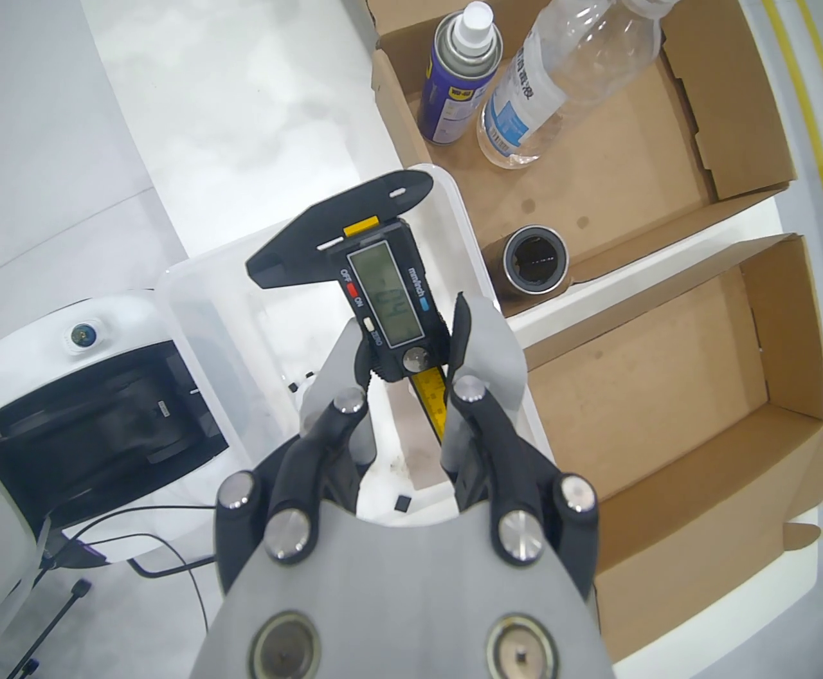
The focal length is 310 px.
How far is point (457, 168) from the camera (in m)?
0.275
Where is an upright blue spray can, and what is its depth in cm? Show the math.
Location: (454, 84)
Edge pixels: (428, 66), (492, 78)
Size in pixels = sqrt((492 - 428)^2 + (78 - 66)^2) = 65 px
Real size: about 4.2 cm
Depth = focal length * real size / size in pixels = 310 * 4.2 / 65 = 20.0 cm
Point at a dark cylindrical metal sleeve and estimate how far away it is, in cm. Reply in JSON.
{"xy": [530, 264], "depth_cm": 23.9}
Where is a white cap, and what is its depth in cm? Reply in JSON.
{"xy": [474, 29], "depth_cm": 15.9}
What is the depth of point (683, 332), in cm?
31.6
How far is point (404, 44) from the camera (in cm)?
21.3
